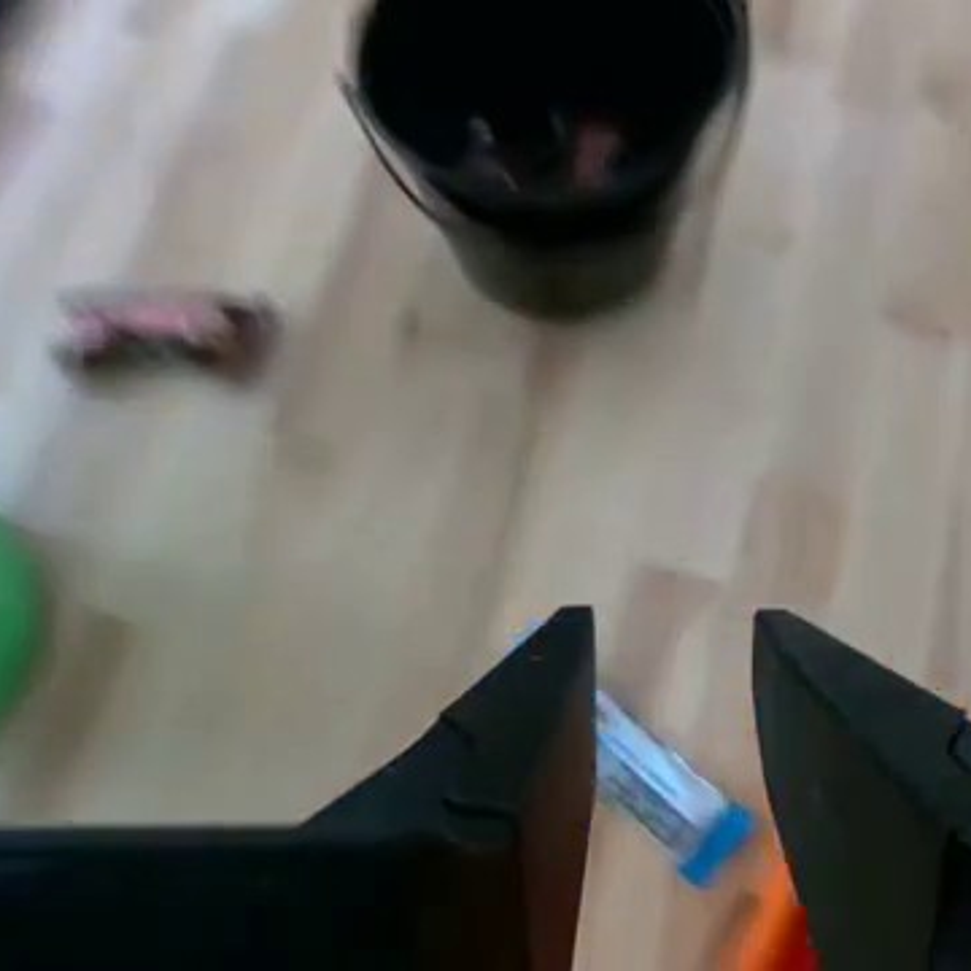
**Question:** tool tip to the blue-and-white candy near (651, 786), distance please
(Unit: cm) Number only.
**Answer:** 24.5

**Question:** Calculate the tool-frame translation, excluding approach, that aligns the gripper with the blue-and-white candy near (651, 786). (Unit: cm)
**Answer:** right: 0.9, down: 16.5

